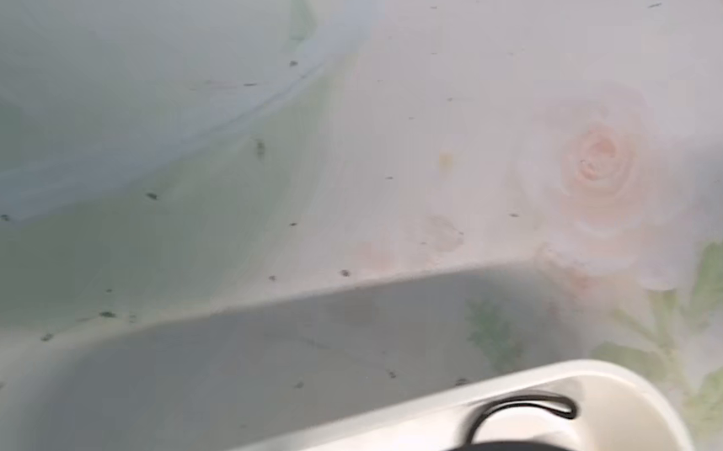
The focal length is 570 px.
Operator: the depth at the surface at 281,149? Use meters.
Robot: ~0.270 m.
Operator: Which is nearer to us in this shot, the surface at 10,151 or the surface at 677,4?
Robot: The surface at 10,151.
Operator: Quick one: depth of the surface at 206,23? Use meters.
Robot: ~0.279 m.
Operator: what is distance of the surface at 158,225 to the camera
Use meters.
Robot: ~0.257 m.
Operator: How far back from the lens is the surface at 598,303? Use meters.
Robot: ~0.270 m.
Operator: Distance of the surface at 389,78 from the lens? Use meters.
Robot: ~0.284 m.
